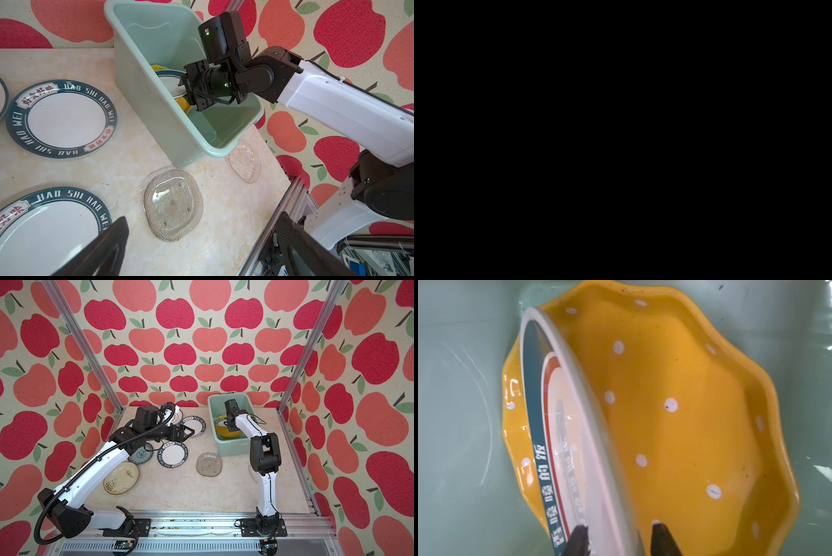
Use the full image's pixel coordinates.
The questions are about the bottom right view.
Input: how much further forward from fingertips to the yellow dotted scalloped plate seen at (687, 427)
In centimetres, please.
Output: Roughly 6.4 centimeters ahead of the tips.
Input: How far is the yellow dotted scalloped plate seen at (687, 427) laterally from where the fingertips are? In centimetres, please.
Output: Should be 4.1 centimeters to the right.
